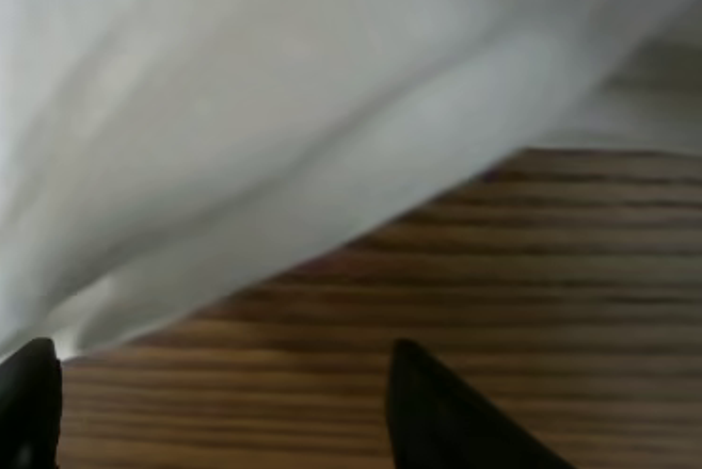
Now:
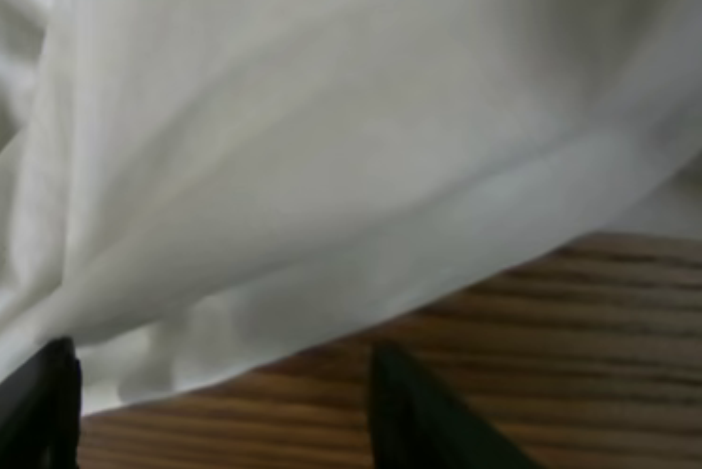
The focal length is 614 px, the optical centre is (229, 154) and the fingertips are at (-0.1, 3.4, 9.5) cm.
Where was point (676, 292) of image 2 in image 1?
[627, 210]
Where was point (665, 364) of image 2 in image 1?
[618, 283]
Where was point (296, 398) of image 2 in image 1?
[254, 343]
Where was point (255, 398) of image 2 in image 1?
[213, 345]
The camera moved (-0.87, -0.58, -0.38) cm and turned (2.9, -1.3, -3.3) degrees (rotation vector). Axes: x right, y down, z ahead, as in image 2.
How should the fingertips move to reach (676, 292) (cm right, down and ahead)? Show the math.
In image 1: (627, 210)
Lens distortion: small
Corrected for the turn = (627, 210) rotated by (-2.9, 1.3, 3.3) degrees = (645, 266)
Shift in x = 645 - 676 = -31 px
Pixels from centre = 645 - 229 = 416 px
Depth = (focal length * move right - pixels from centre * move ahead) / shift = (614 * (-0.87) - 416 * (-0.38)) / (-31) = (-534.18 - (-158.08)) / (-31) = -376.1 / (-31) = 12.1 cm
Right of the camera ~ 9.0 cm
Down from the camera ~ 2.8 cm
From the fingertips = (right, down, depth) - fingertips = (9.0, 2.8, 12.1) - (-0.1, 3.4, 9.5) = (9.1, -0.6, 2.6) cm
Between the fingers? no
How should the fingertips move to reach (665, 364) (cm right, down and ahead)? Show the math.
In image 1: (618, 283)
Lens distortion: small
Corrected for the turn = (618, 283) rotated by (-2.9, 1.3, 3.3) degrees = (634, 341)
Shift in x = 634 - 665 = -31 px
Pixels from centre = 634 - 229 = 405 px
Depth = (focal length * move right - pixels from centre * move ahead) / shift = (614 * (-0.87) - 405 * (-0.38)) / (-31) = (-534.18 - (-153.9)) / (-31) = -380.28 / (-31) = 12.3 cm
Right of the camera ~ 8.9 cm
Down from the camera ~ 4.3 cm
From the fingertips = (right, down, depth) - fingertips = (8.9, 4.3, 12.3) - (-0.1, 3.4, 9.5) = (9.0, 0.9, 2.8) cm
Between the fingers? no
